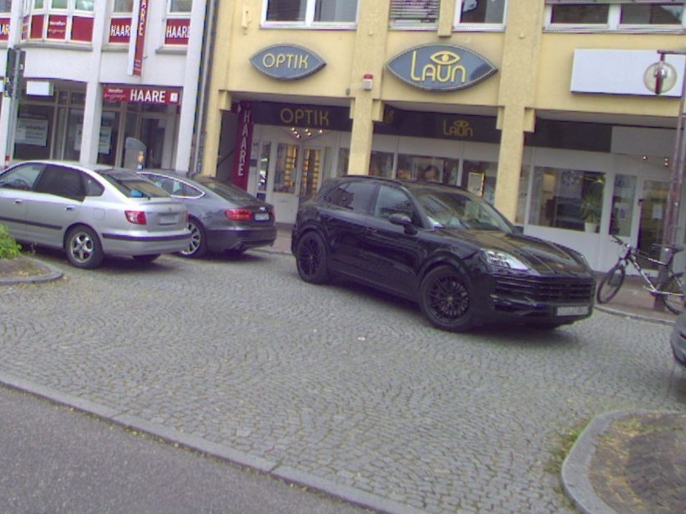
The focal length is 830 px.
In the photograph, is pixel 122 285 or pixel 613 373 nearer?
pixel 613 373

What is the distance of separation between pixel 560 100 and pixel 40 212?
10373 millimetres

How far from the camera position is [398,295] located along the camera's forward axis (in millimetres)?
11252

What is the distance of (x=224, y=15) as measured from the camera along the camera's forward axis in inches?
771

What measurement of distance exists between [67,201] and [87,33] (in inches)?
449

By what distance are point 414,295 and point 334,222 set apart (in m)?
1.94

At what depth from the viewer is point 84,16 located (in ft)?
69.5

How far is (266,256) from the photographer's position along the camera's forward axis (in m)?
15.4

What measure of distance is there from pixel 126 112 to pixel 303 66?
781 cm

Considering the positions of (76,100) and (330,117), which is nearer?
(330,117)

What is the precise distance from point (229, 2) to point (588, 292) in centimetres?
1238

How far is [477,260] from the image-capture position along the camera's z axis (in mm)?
10060

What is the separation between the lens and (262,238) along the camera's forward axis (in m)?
14.0

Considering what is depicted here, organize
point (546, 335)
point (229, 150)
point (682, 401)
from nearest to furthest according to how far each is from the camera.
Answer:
1. point (682, 401)
2. point (546, 335)
3. point (229, 150)

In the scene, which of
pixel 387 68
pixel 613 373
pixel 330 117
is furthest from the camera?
pixel 330 117

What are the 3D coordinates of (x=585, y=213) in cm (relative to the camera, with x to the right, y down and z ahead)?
(532, -96, 1945)

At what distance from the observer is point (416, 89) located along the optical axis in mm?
17983

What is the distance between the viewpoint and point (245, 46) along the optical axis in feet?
64.1

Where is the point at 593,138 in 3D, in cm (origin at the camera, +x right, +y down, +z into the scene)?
(538, -250, 1885)

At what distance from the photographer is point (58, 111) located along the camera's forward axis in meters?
25.1

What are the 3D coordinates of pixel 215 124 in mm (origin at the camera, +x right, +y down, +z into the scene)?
(-3091, -3072, 19783)

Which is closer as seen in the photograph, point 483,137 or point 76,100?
point 483,137

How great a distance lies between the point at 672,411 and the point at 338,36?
489 inches
